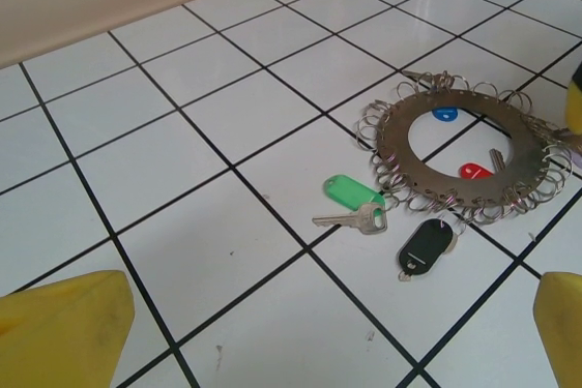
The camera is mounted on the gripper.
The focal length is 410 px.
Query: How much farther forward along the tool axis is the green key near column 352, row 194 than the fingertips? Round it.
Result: around 0.19 m
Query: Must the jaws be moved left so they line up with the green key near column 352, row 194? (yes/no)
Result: no
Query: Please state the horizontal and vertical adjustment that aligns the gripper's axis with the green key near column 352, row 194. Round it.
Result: right by 0.02 m and down by 0.10 m
